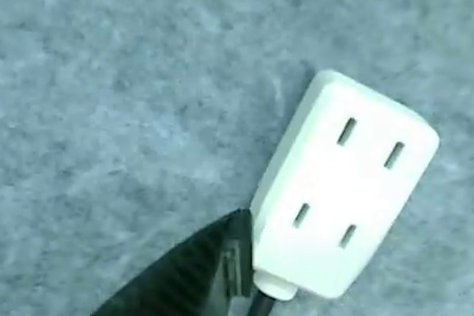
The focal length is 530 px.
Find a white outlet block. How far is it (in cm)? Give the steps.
Position in the image: (348, 181)
Endpoints: (268, 164), (389, 228)
Size in the image = √((389 - 268)² + (228 - 164)²) = 137 px
True size ≈ 3.3 cm
Depth = focal length · true size / size in the image = 530 · 3.3 / 137 = 12.8 cm
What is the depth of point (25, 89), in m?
0.130
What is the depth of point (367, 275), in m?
0.145
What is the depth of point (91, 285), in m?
0.141
